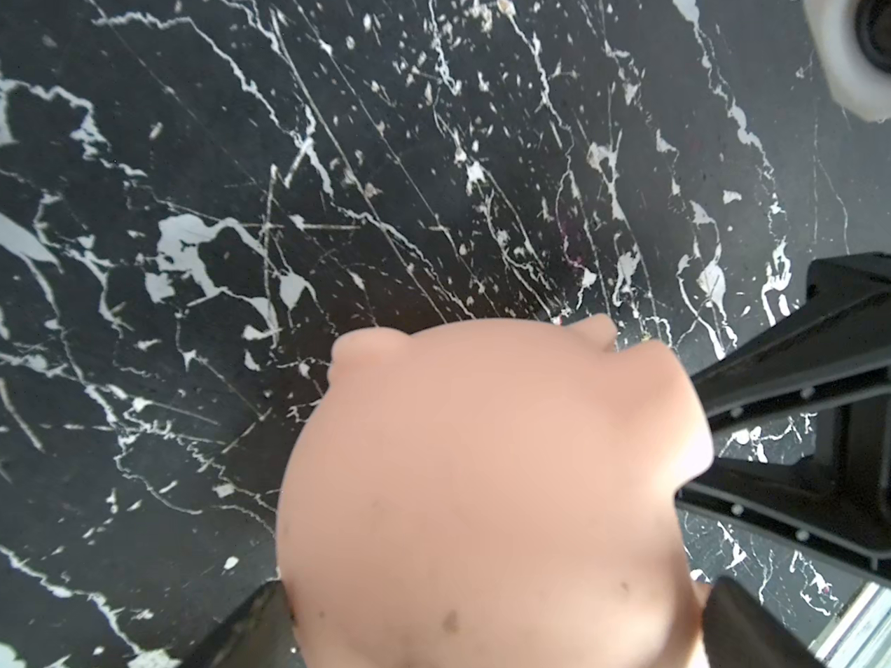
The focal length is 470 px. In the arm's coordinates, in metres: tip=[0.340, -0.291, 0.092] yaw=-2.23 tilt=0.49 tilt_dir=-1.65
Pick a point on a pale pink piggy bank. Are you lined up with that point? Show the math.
Pale pink piggy bank: pixel (486, 496)
Spot straight below the gripper: (502, 606)
Offset right in the image ≈ -0.005 m
Offset up in the image ≈ 0.026 m
Image right, in the arm's axes = (cos(yaw), sin(yaw)) = (cos(-2.23), sin(-2.23)) = (-0.612, -0.790)
Image up, in the arm's axes = (-sin(yaw), cos(yaw)) = (0.790, -0.612)
Move = offset right × image right + offset up × image up = -0.005 × (-0.612, -0.790) + 0.026 × (0.790, -0.612) = (0.024, -0.012) m
New position = tip + move = (0.340, -0.291) + (0.024, -0.012) = (0.364, -0.303) m
Length of the move = √(0.024² + (-0.012)²) = 0.027 m
Lined up (within 0.02 m)? 0.027 ≥ 0.02, so no
